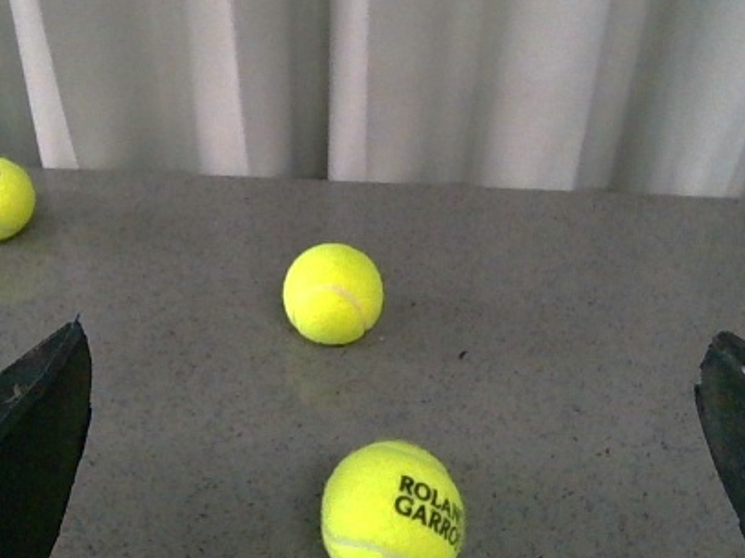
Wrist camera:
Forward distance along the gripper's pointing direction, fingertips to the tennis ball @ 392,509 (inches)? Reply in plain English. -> Along the tool axis, the tennis ball @ 392,509 sits beyond the tool tip by 5.2 inches.
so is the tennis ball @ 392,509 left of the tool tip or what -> no
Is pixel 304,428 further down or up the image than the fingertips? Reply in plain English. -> Pixel 304,428 is further down in the image.
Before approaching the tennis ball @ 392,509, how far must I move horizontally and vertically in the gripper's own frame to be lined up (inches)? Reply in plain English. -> Aligning the claw with the tennis ball @ 392,509 in the gripper frame takes 0.9 inches right and 8.5 inches down.
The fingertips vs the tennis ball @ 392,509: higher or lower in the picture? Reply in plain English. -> In the picture, the fingertips appear higher than the tennis ball @ 392,509.
